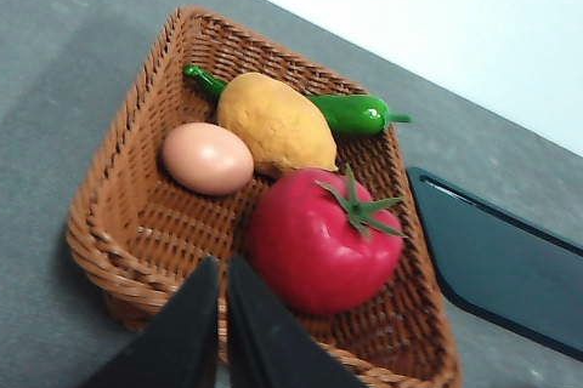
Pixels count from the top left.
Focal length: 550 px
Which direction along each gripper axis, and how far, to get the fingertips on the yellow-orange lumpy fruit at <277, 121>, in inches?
right by 1.4, down by 1.7 and forward by 9.3

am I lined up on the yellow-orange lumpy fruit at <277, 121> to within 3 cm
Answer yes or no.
No.

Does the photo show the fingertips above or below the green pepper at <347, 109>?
Below.

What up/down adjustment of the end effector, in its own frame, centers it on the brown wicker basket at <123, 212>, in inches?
down by 2.5

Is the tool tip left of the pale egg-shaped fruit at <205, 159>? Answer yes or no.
No.

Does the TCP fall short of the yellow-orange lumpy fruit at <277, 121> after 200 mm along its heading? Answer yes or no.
Yes.

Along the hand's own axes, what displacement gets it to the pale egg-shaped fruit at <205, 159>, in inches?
left by 0.4, down by 2.1 and forward by 7.8

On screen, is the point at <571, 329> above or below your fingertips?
Below.

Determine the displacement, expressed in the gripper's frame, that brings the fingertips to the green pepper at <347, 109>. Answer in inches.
right by 3.7, down by 2.1 and forward by 11.7

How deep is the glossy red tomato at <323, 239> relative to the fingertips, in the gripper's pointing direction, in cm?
13.4

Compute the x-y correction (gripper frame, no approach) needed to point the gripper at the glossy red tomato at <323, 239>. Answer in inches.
right by 1.9 and down by 2.8

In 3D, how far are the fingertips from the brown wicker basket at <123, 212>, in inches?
6.7

